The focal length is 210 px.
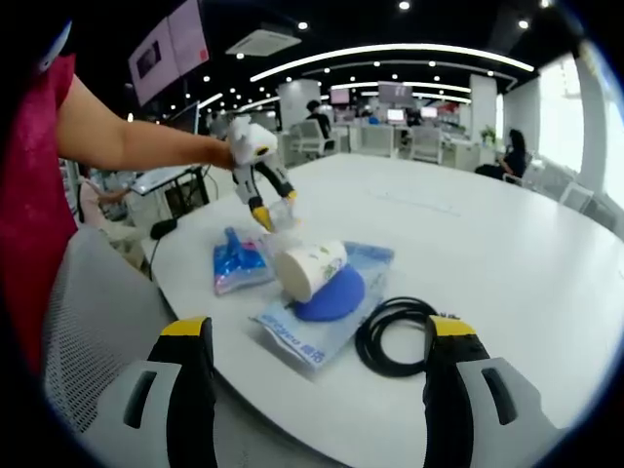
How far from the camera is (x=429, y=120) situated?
14.634 feet

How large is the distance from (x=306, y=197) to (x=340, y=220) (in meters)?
0.187

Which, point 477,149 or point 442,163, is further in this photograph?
point 442,163

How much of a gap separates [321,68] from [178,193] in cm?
517.7

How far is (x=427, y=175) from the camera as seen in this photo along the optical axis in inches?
30.58

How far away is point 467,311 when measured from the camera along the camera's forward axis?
0.709 ft

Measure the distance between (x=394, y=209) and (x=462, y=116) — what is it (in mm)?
5897

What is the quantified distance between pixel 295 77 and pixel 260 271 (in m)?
6.316

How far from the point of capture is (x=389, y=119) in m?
2.870

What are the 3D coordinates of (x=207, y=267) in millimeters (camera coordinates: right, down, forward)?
(-210, 72, 355)

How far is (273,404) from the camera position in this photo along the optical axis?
0.493 feet

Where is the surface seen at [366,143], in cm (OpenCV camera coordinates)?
(66.4, -115.5, 254.0)

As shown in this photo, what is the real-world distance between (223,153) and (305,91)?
18.999 ft

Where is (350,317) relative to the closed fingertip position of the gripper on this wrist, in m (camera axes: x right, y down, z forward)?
(0.030, 0.050, 0.104)

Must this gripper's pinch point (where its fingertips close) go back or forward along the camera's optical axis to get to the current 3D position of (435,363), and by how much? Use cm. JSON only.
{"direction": "back", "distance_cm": 6.7}

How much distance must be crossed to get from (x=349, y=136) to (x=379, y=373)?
3.865 meters

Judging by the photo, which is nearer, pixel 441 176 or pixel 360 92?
pixel 441 176

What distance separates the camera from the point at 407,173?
80.6 centimetres

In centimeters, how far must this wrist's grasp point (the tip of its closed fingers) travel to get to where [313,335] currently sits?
11.4

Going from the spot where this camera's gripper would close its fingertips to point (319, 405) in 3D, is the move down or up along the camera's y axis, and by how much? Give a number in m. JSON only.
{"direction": "down", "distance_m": 0.117}

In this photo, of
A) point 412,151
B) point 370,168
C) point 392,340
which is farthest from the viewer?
point 412,151

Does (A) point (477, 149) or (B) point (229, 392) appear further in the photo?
(A) point (477, 149)

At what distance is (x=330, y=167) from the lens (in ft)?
3.132

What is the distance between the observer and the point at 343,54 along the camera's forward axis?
10.722ft

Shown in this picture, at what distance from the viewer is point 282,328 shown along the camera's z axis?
21.9cm

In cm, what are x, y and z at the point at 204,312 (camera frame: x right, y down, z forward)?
(-16.8, 12.3, 26.0)

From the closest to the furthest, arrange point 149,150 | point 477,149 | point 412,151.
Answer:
point 149,150 → point 477,149 → point 412,151
